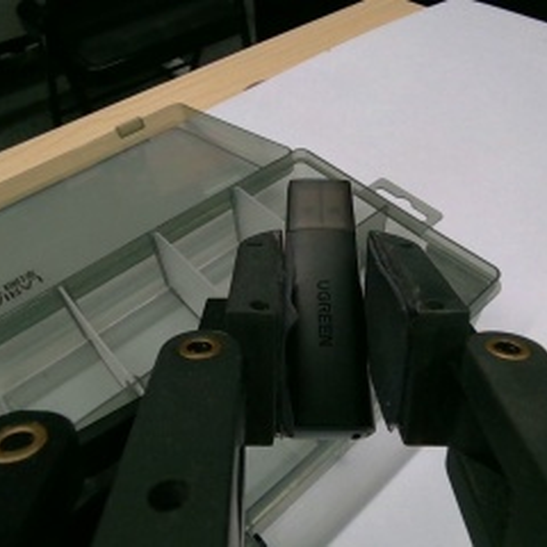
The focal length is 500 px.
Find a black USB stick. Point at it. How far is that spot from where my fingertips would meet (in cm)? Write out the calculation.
Where the fingertips would meet: pixel (334, 306), depth ≈ 11.4 cm
Black USB stick: pixel (327, 368), depth ≈ 8.8 cm
Forward = object depth − fingertip depth = 8.8 − 11.4 = -2.6 cm
Right of the fingertips ≈ -0.3 cm
Down from the fingertips ≈ 0.9 cm
Distance = √(forward² + right² + down²) = √((-2.6)² + (-0.3)² + 0.9²) = 2.8 cm
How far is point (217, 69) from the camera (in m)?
0.47
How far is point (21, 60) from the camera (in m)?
1.79
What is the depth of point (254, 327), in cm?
7.6
